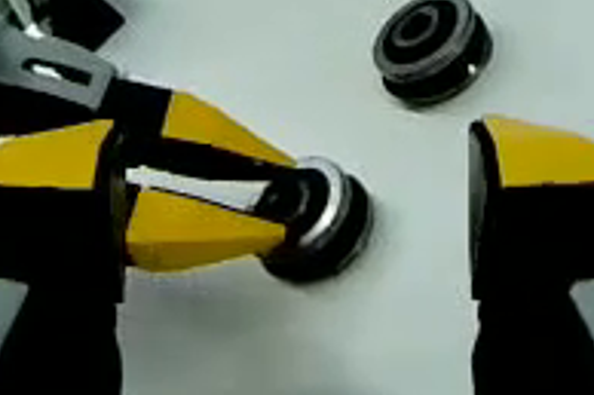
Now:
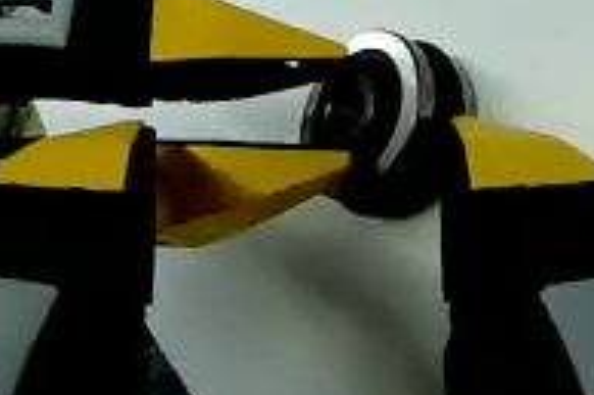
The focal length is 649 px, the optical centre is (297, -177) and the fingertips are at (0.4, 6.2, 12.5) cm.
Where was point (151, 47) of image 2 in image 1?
[162, 127]
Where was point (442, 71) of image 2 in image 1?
[359, 197]
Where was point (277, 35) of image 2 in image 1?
[251, 142]
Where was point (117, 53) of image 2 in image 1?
[134, 126]
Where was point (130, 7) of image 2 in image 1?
[151, 96]
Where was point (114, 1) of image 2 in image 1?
[139, 89]
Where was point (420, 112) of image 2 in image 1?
[338, 216]
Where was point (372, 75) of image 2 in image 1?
[309, 184]
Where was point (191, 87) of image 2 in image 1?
[179, 163]
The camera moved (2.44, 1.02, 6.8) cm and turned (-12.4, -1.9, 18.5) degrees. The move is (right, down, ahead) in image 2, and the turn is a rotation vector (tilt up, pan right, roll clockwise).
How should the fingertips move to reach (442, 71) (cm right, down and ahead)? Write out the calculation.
Same point in image 1: (359, 197)
Lens distortion: too large to triangulate
Estimated depth ≈ 13.2 cm
Right of the camera ≈ 3.2 cm
Down from the camera ≈ 5.4 cm
Offset = (right, down, depth) - fingertips = (3.2, 5.4, 13.2) - (0.4, 6.2, 12.5) = (2.8, -0.8, 0.7) cm
If I closed now, would that point be between the fingertips? maybe
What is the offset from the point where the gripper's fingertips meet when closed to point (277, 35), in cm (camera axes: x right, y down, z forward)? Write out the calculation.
Same point in image 1: (251, 142)
Lens distortion: too large to triangulate
Estimated depth ≈ 14.6 cm
Right of the camera ≈ -0.5 cm
Down from the camera ≈ 5.0 cm
Offset = (right, down, depth) - fingertips = (-0.5, 5.0, 14.6) - (0.4, 6.2, 12.5) = (-0.9, -1.2, 2.1) cm
If I closed now, would that point be between the fingertips? no
